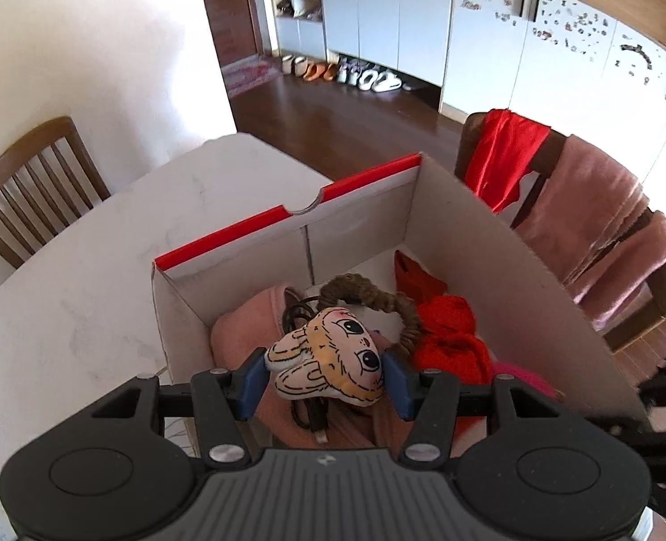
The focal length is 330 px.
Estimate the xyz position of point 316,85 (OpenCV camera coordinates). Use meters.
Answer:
(-0.110, -1.315, 2.124)

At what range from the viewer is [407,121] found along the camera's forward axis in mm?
1788

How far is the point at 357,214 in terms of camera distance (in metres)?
0.255

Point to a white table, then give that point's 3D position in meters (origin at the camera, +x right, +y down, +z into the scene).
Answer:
(83,268), at (-0.308, -0.003, 0.330)

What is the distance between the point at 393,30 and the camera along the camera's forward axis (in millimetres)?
1614

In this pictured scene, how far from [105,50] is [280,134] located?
1165 mm

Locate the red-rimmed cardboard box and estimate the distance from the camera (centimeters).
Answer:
(281, 213), 21.2 centimeters

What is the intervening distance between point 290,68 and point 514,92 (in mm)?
1659

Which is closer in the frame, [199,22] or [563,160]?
[563,160]

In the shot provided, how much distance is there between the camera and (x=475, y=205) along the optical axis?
21.2 centimetres

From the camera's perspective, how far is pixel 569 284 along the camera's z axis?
46.6cm

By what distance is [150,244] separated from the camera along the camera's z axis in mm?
344

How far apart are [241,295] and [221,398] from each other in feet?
0.588

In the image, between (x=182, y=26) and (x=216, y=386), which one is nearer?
(x=216, y=386)

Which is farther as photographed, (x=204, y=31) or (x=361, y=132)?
(x=361, y=132)

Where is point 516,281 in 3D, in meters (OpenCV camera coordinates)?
(0.125, 0.007, 0.202)

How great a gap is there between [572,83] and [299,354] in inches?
67.09

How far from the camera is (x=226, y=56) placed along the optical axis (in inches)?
93.11

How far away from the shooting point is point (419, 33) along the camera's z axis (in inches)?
59.39
